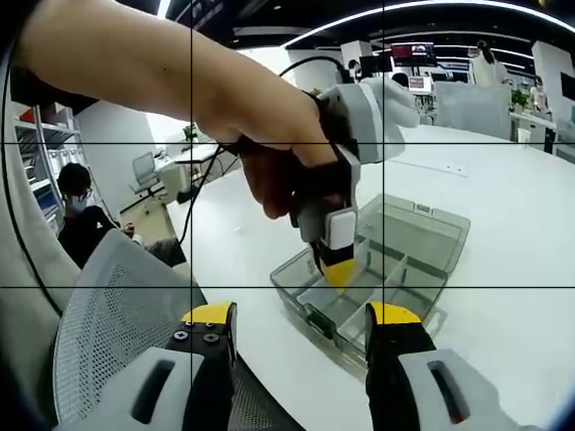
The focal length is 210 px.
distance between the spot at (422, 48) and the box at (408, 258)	3.06 meters
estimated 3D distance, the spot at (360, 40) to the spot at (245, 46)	3.09 meters
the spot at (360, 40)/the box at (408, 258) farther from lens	the spot at (360, 40)
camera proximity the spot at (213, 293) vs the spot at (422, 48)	the spot at (213, 293)
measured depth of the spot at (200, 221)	0.51 meters
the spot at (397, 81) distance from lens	1.65 meters
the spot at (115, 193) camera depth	3.28 meters
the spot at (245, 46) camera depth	3.71 meters
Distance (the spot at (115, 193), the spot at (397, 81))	5.03 meters
